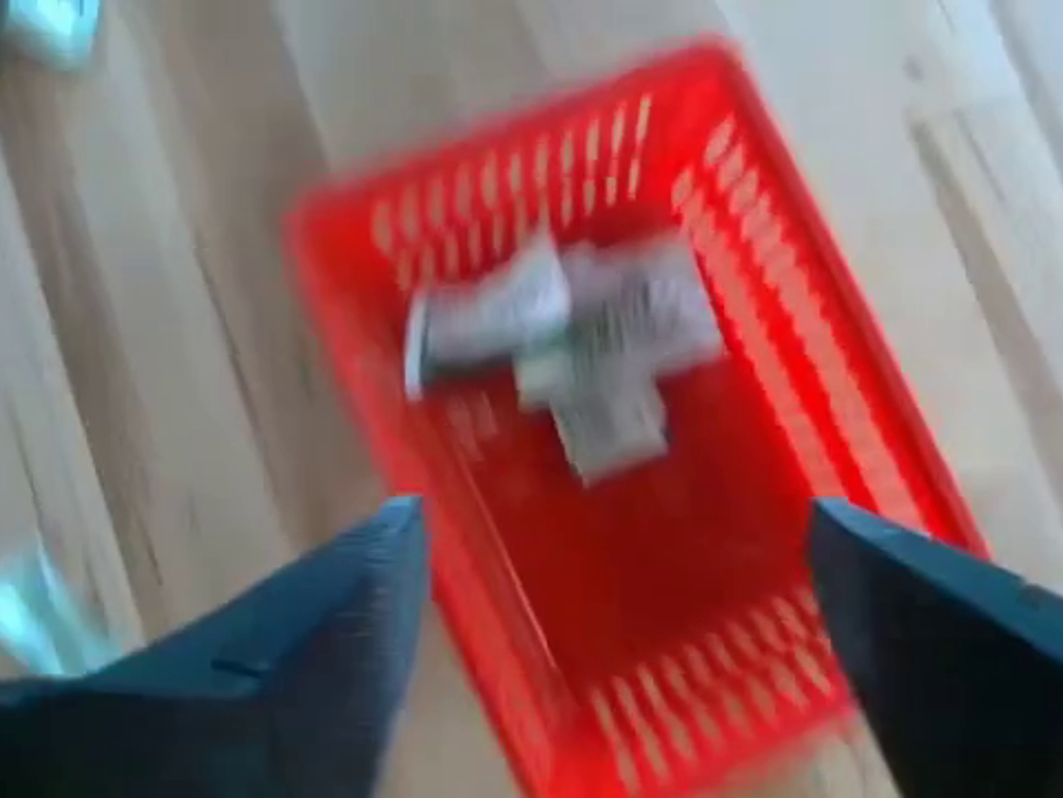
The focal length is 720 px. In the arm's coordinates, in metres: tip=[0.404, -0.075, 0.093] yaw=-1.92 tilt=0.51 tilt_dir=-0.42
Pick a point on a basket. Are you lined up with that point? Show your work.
Basket: pixel (703, 519)
Going straight down, the gripper lands at: (577, 519)
Error right in the picture ≈ 0.036 m
Error up in the picture ≈ 0.000 m
Picture right, in the arm's axes = (cos(yaw), sin(yaw)) = (cos(-1.92), sin(-1.92)) = (-0.342, -0.940)
Picture up, in the arm's axes = (-sin(yaw), cos(yaw)) = (0.940, -0.342)
Move = error right × picture right + error up × picture up = 0.036 × (-0.342, -0.940) + 0.000 × (0.940, -0.342) = (-0.012, -0.034) m
Target = tip + move = (0.404, -0.075) + (-0.012, -0.034) = (0.392, -0.109) m
Distance to move = √((-0.012)² + (-0.034)²) = 0.036 m
Lined up (within 0.02 m)? 0.036 ≥ 0.02, so no
